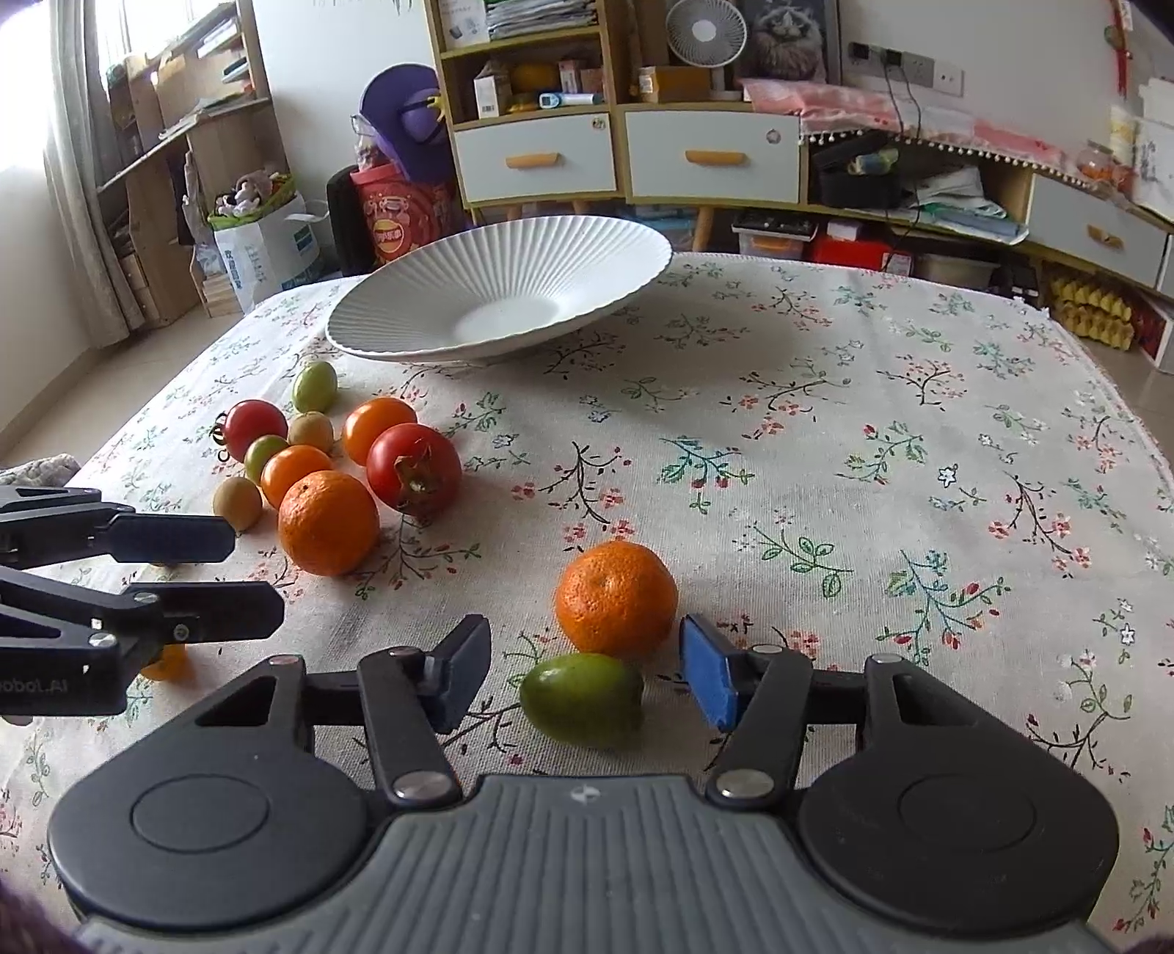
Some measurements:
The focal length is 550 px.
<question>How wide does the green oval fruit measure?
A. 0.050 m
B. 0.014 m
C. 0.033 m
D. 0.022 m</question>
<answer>C</answer>
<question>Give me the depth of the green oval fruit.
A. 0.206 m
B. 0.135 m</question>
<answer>B</answer>
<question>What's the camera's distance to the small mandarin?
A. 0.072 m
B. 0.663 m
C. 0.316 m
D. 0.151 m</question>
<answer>D</answer>
